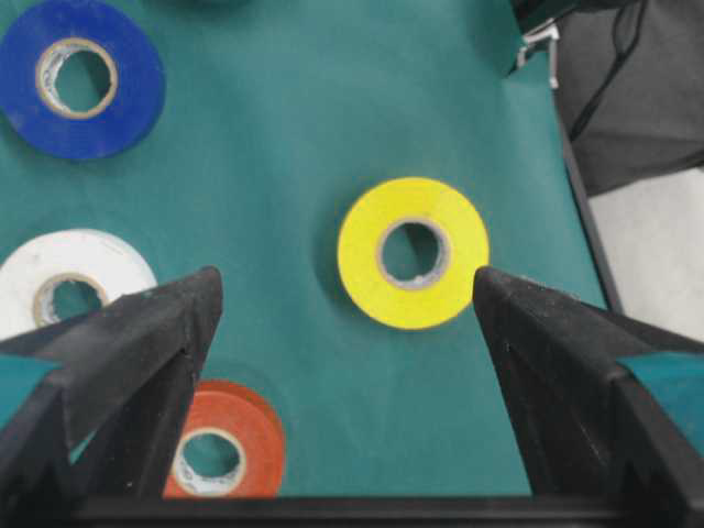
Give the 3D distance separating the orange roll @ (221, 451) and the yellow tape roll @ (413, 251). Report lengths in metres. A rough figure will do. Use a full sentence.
The Euclidean distance from the orange roll @ (221, 451) to the yellow tape roll @ (413, 251) measures 0.14 meters.
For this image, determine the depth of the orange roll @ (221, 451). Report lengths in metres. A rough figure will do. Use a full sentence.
The range from the camera to the orange roll @ (221, 451) is 0.37 meters.
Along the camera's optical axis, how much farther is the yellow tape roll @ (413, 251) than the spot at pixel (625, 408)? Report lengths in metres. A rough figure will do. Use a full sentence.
The camera's distance to the yellow tape roll @ (413, 251) is greater than its distance to the spot at pixel (625, 408) by 0.27 meters.
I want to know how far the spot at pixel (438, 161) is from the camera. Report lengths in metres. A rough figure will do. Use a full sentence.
The range from the camera to the spot at pixel (438, 161) is 0.36 meters.
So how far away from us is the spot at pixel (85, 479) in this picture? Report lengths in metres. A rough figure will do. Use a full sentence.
The distance from the camera to the spot at pixel (85, 479) is 0.12 meters.
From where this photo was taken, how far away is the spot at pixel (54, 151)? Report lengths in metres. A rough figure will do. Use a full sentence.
In camera coordinates, the spot at pixel (54, 151) has a depth of 0.33 meters.
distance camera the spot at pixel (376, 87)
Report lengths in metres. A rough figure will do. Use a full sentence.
The estimated depth of the spot at pixel (376, 87) from the camera is 0.35 meters.
